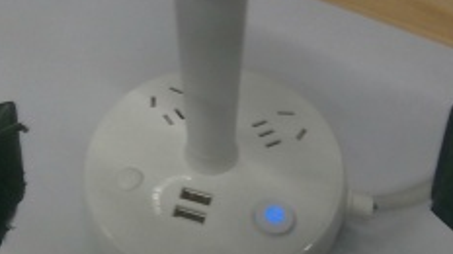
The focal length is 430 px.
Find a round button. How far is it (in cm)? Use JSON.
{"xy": [274, 215], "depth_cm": 16.6}
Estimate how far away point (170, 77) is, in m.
0.224
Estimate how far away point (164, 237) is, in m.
0.165
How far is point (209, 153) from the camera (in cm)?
17.5
